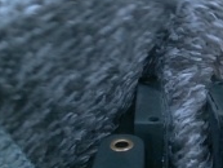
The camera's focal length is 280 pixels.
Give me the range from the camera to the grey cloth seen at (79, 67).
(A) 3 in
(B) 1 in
A
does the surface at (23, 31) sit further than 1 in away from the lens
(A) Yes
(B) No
A
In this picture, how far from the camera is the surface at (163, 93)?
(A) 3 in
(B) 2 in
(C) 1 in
A
